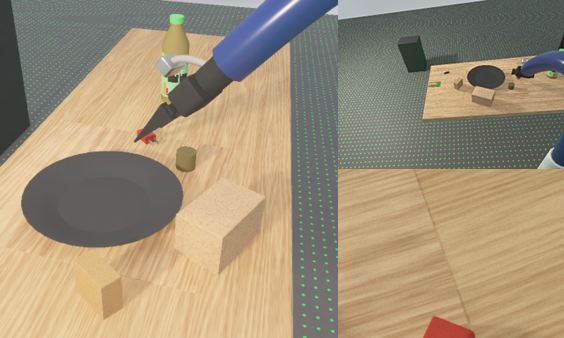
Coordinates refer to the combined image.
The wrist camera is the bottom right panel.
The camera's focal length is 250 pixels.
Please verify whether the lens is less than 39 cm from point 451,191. yes
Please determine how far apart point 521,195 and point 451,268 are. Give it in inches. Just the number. 3.5
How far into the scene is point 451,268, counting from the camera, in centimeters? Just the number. 17.4
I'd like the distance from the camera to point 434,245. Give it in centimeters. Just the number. 18.6
